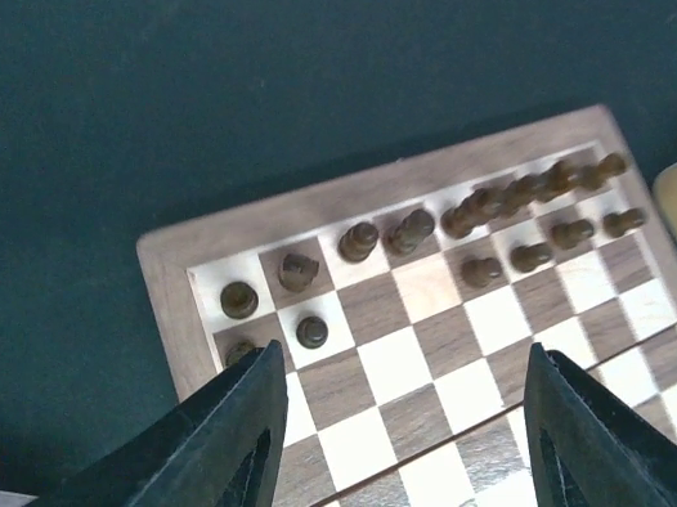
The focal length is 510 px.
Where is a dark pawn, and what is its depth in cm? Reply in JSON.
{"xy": [238, 297], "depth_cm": 21.2}
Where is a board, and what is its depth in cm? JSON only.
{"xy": [421, 362], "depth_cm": 25.5}
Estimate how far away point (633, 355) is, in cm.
28.5
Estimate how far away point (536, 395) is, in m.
0.088
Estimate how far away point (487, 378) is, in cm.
26.1
